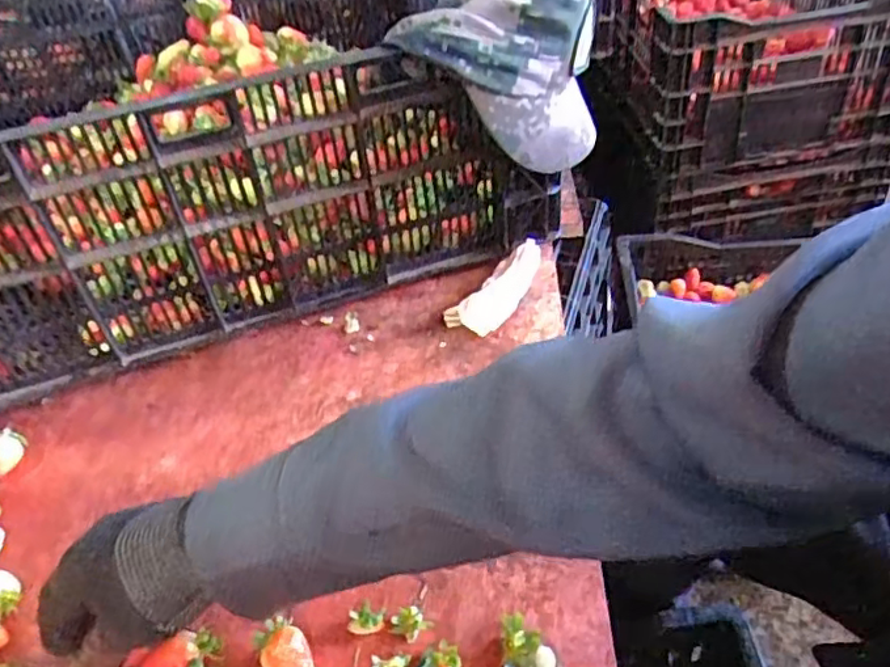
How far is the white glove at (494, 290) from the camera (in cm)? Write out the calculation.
Opposite edges: (446, 327), (539, 244)
Physical span ≈ 10.9 cm
Span in the image = √((539 - 446)² + (327 - 244)²) = 125 px
Focal length ≈ 740 px
Depth = focal length × physical span / span in the image = 740 × 10.9 / 125 = 64.5 cm
